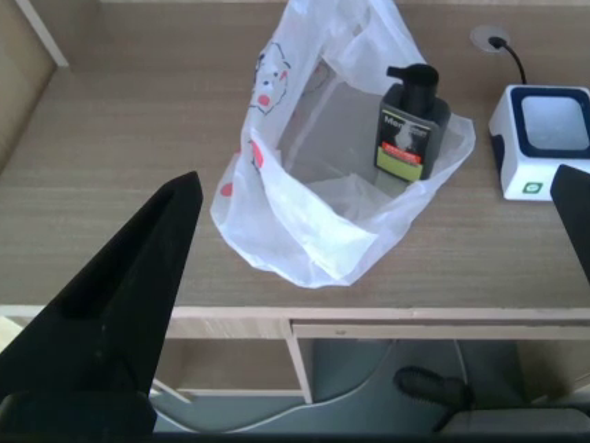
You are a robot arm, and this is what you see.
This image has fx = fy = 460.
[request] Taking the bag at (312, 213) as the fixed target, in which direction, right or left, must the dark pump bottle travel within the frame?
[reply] Left.
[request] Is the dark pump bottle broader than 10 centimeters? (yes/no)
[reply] No.
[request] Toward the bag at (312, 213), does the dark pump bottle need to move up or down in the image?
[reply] Down.
